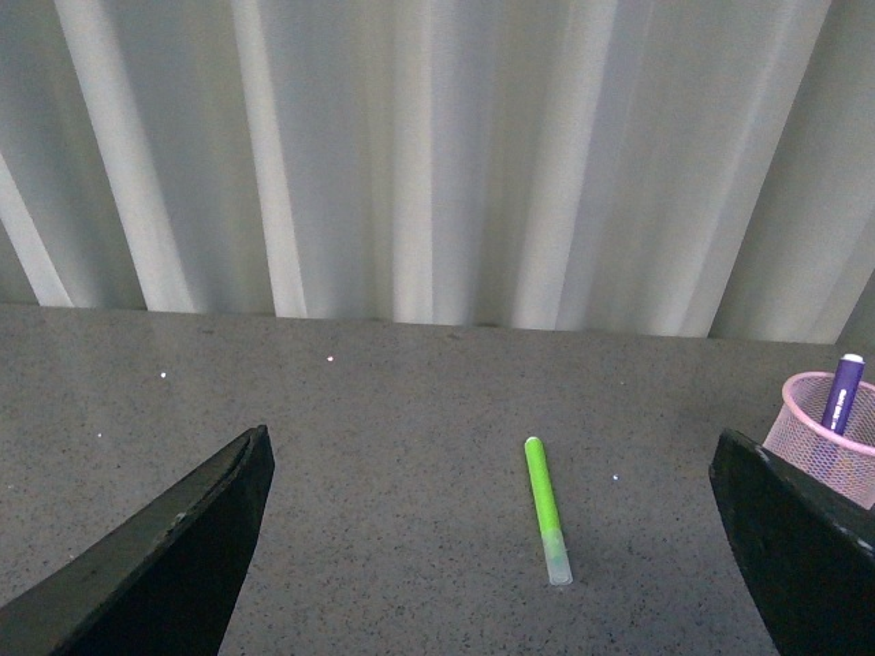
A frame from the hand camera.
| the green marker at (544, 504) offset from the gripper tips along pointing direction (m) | 0.215 |
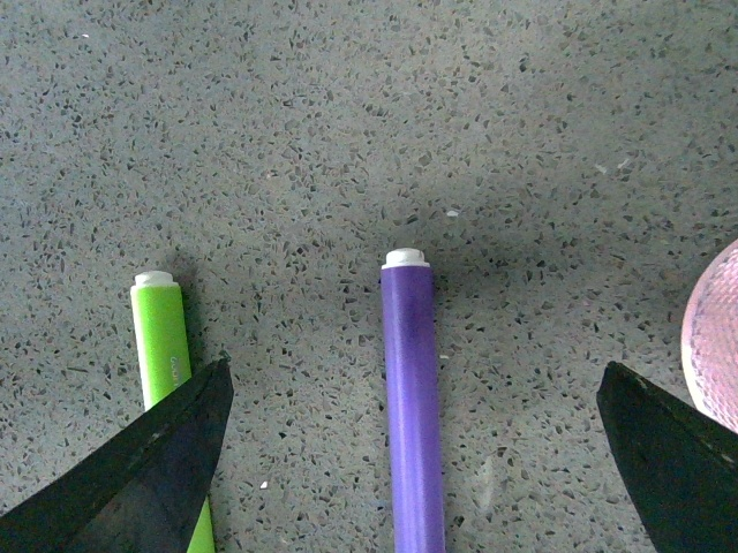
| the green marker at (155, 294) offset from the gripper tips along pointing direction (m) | 0.051 |
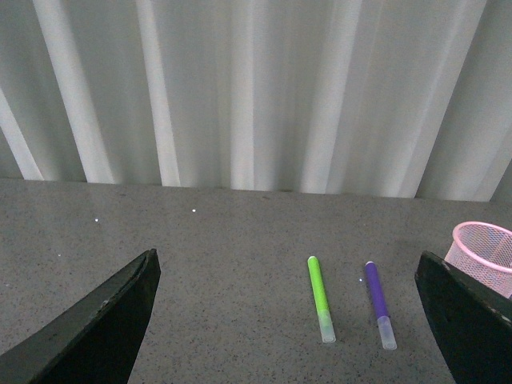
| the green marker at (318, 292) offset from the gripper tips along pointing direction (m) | 0.222 |
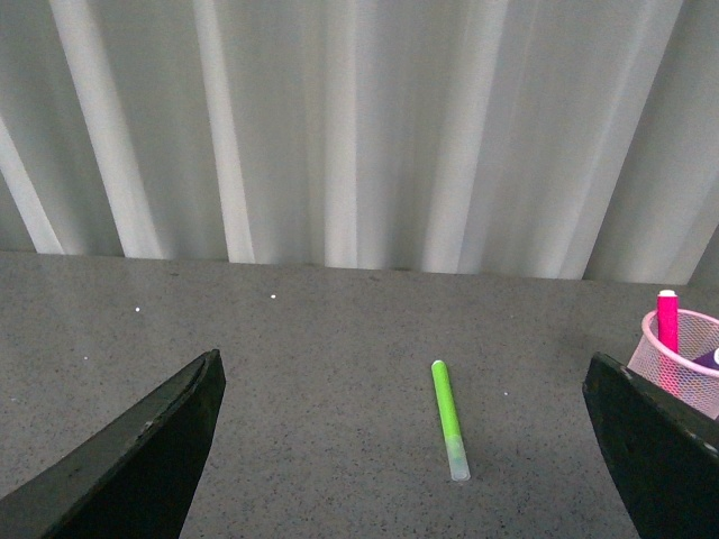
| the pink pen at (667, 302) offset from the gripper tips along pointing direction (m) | 0.243 |
